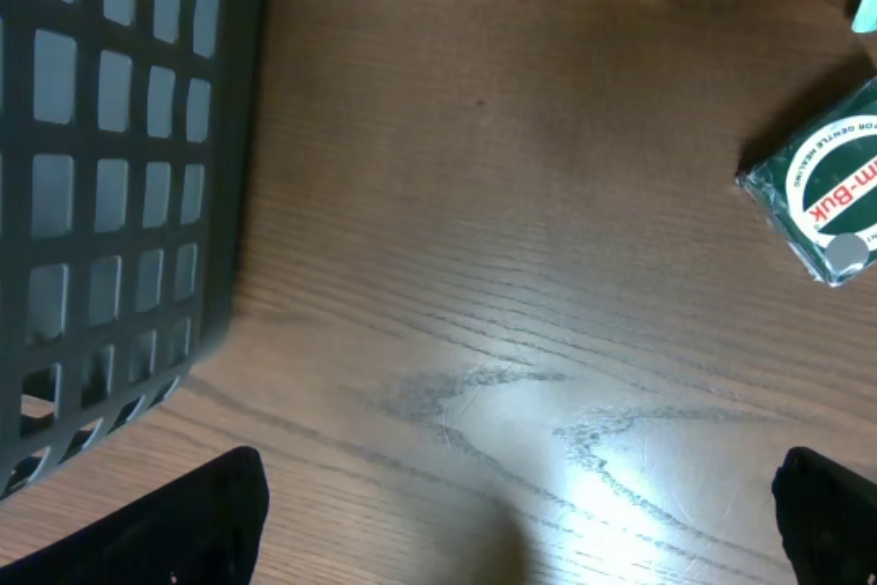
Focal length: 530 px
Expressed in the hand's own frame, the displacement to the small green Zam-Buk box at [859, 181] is 14.2cm to the right, 1.9cm up and 14.3cm forward.
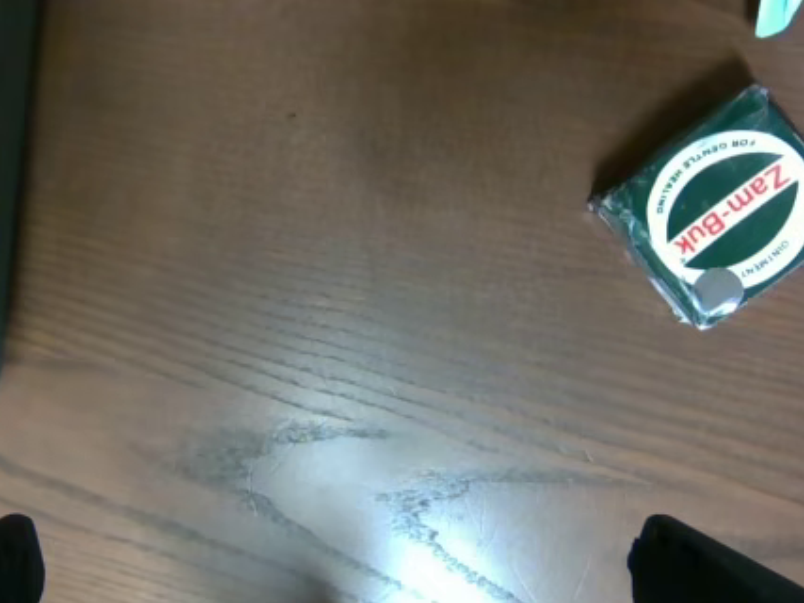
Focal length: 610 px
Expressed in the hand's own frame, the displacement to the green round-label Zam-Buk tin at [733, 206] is 14.3cm to the right, 1.9cm up and 14.3cm forward.
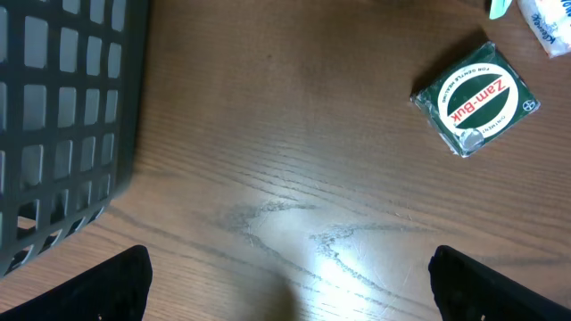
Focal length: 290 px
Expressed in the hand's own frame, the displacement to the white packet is 18.4cm to the right, 6.5cm up and 15.0cm forward.
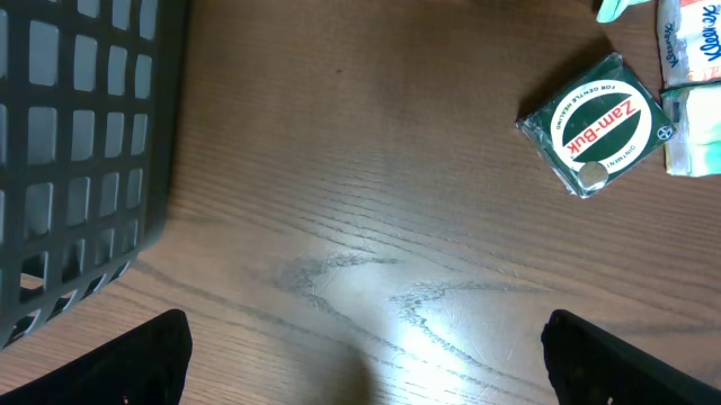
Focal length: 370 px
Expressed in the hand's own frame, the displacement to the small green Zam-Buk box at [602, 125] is 14.2cm to the right, 1.9cm up and 14.3cm forward.
